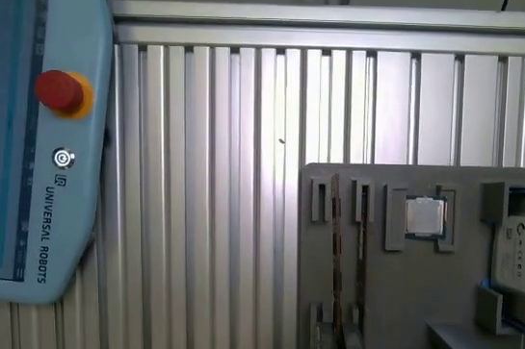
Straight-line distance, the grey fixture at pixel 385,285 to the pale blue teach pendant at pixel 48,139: 0.304 meters.
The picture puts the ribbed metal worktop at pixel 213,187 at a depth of 0.338 meters.
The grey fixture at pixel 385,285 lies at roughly 0.342 meters from the camera.
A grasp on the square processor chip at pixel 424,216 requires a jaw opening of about 0.032 meters.
